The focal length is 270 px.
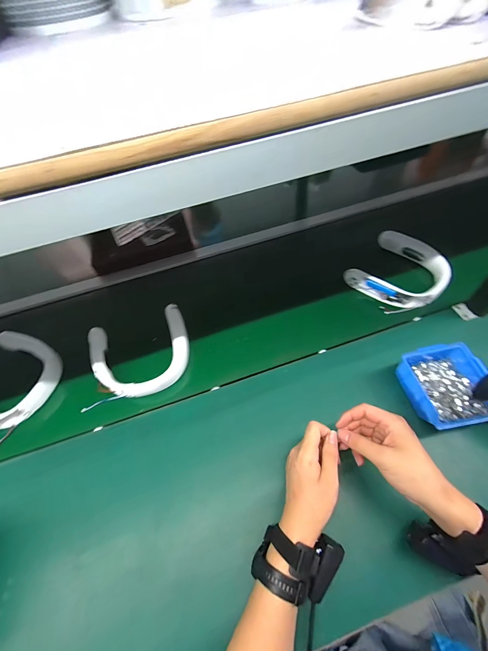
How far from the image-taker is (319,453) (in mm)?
400

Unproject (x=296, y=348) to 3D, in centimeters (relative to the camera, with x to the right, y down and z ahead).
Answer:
(16.6, 7.3, 85.9)

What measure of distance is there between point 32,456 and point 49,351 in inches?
9.10

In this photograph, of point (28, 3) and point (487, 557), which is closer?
point (487, 557)

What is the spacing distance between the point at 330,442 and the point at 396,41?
1.785 feet

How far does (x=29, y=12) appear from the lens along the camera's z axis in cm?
56.7

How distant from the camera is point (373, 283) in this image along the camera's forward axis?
675mm

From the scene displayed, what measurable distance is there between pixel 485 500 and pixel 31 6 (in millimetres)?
1337

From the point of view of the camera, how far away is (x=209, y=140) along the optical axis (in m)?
0.213

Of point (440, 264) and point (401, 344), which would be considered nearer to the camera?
point (440, 264)

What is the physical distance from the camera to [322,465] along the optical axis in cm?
39.2

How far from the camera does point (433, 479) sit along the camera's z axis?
347mm

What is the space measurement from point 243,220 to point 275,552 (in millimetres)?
1525

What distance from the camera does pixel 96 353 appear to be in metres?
0.601

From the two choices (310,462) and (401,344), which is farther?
(401,344)

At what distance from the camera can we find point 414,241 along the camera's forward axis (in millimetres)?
738

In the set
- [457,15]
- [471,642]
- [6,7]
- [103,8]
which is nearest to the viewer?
[457,15]

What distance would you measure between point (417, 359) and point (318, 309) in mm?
303

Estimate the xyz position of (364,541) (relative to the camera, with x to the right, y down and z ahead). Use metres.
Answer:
(0.205, 0.368, 0.464)

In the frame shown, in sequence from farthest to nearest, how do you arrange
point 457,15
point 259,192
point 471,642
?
point 259,192 > point 471,642 > point 457,15

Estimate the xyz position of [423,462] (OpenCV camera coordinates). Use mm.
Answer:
(234, 179, 355)

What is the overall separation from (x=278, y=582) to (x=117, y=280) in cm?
80.7

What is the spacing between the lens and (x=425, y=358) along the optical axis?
1.879 ft
